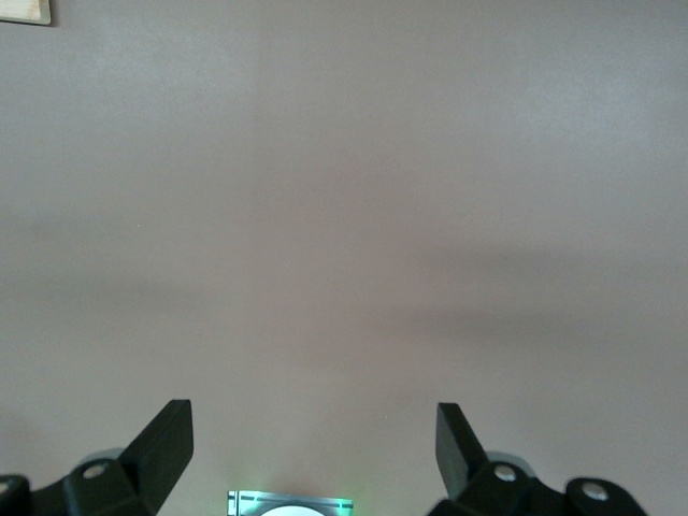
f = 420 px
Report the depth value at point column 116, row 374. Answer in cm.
57.8
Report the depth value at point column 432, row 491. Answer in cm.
63.0
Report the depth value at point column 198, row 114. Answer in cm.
49.1
